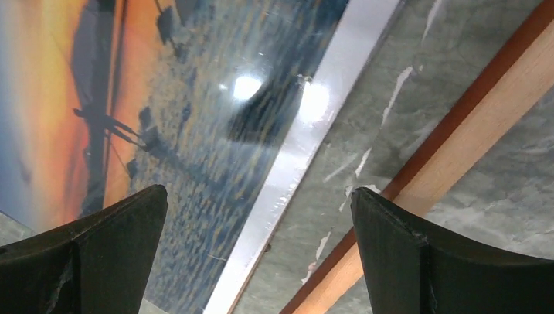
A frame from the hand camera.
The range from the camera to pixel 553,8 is 0.108 metres.
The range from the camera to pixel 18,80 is 0.205 metres.
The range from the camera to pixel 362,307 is 0.212 metres.
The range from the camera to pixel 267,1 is 0.135 metres.
